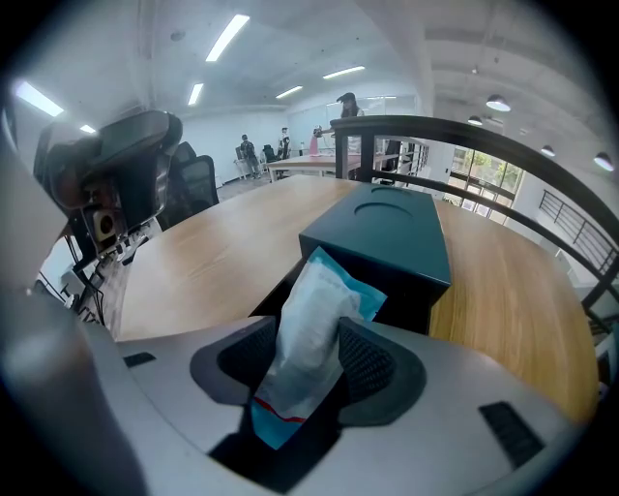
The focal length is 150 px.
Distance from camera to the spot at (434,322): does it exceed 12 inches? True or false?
False
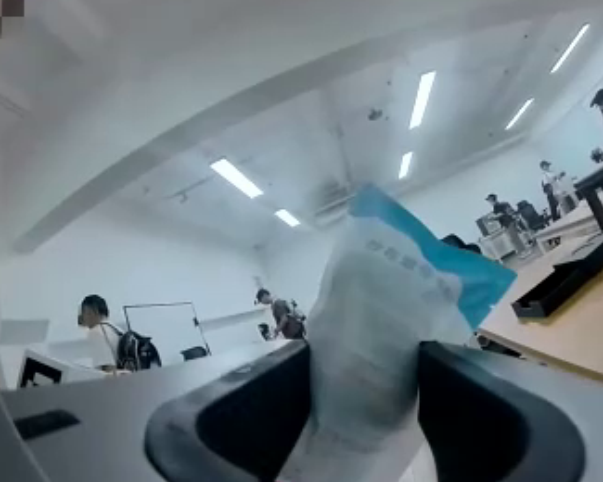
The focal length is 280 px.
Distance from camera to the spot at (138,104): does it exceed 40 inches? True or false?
True
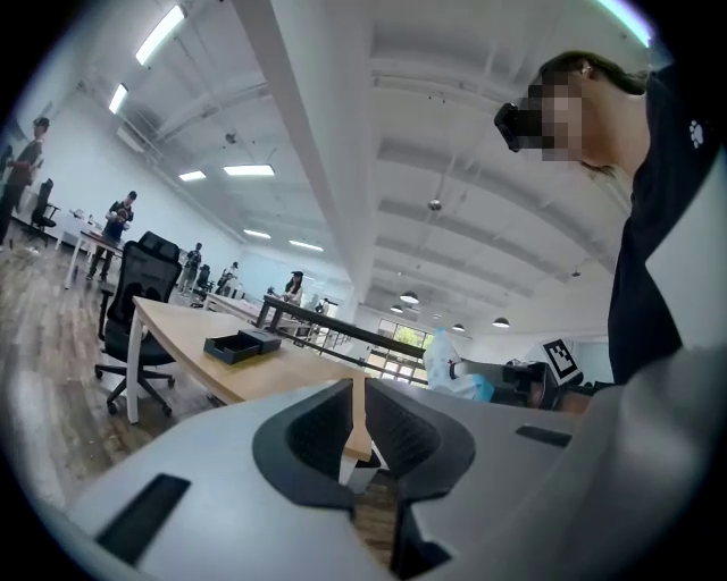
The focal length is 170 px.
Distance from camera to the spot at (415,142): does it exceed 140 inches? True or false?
False
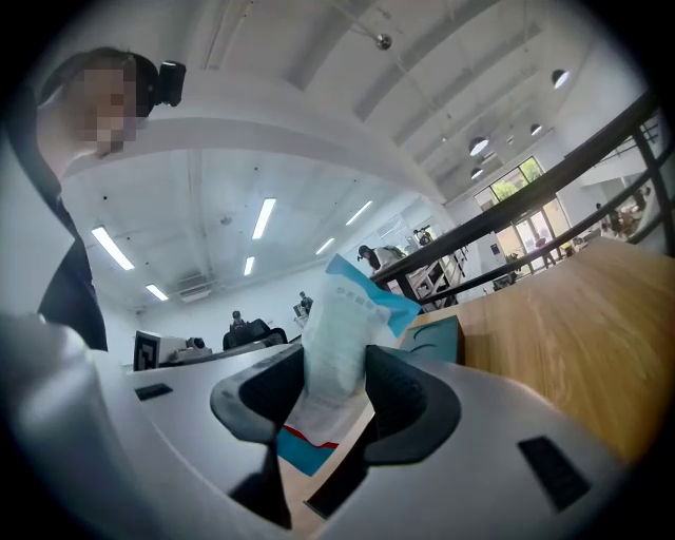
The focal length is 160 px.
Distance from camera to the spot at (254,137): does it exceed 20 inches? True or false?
True
